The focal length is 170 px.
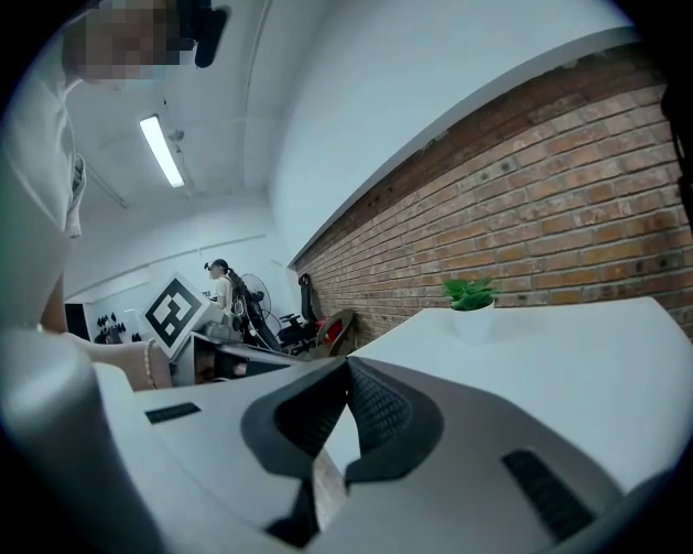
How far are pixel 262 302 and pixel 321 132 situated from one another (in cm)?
249.5

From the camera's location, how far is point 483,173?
45.2 centimetres

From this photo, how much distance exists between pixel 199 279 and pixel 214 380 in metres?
3.30

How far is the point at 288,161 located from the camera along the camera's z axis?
5.448 feet

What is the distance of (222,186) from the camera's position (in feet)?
8.18

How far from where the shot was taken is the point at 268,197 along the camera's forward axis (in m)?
3.01

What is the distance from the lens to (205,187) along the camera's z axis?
7.563 feet

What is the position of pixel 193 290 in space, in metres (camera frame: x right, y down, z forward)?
(-0.146, 0.013, 0.126)

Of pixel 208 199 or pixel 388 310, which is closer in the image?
pixel 388 310

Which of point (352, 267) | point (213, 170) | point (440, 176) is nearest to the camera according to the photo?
point (440, 176)

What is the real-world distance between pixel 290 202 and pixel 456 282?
2027 millimetres

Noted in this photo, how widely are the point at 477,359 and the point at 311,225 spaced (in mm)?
1546

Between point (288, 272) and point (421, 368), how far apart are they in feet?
9.73

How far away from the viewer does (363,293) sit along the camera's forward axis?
134.1 cm

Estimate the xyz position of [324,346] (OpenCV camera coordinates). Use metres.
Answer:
(-0.224, 0.705, 1.610)

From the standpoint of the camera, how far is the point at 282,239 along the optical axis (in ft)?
8.80

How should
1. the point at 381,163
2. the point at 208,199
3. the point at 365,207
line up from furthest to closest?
the point at 208,199 > the point at 365,207 > the point at 381,163

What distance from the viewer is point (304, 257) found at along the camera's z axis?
2.39 m

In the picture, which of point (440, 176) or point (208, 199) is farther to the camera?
point (208, 199)

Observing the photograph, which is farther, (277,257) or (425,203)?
(277,257)

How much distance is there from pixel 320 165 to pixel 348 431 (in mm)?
1459

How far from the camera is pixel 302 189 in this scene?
1.51 meters

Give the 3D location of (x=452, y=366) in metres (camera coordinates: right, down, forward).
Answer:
(0.226, 0.192, 0.296)
